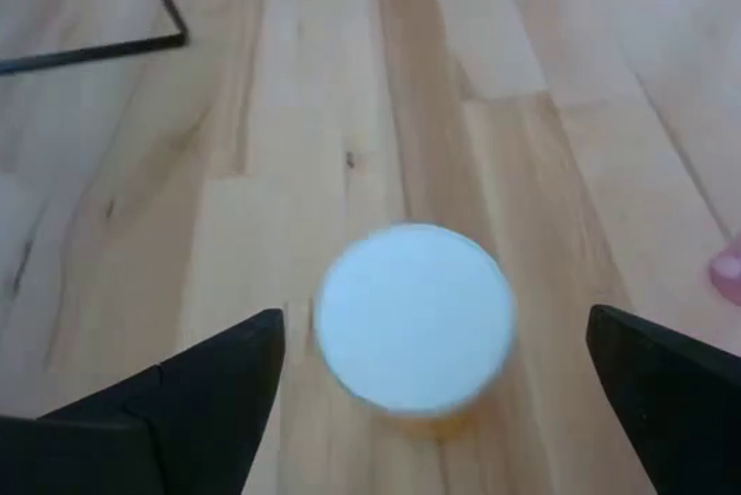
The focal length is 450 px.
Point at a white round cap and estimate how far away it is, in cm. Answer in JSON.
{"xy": [416, 309], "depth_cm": 10.0}
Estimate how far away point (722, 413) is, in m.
0.068
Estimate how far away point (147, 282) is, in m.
0.191
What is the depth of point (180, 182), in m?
0.219
